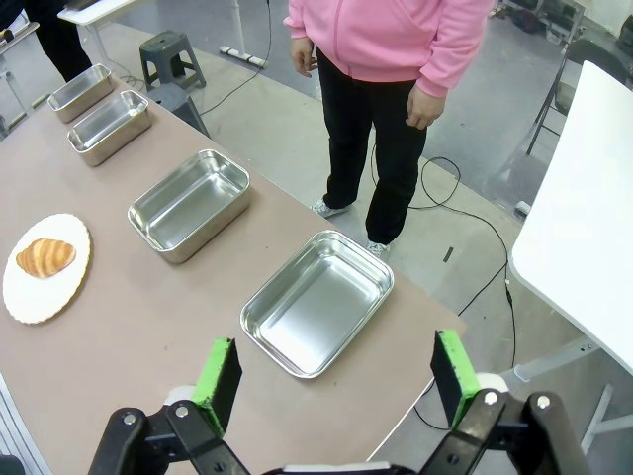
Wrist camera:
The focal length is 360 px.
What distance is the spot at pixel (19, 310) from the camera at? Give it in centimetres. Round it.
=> 46
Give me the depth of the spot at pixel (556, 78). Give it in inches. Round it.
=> 64
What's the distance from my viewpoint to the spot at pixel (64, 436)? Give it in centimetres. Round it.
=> 38
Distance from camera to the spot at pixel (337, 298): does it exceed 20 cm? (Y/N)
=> Y
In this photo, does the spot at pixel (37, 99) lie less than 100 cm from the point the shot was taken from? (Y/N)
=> N
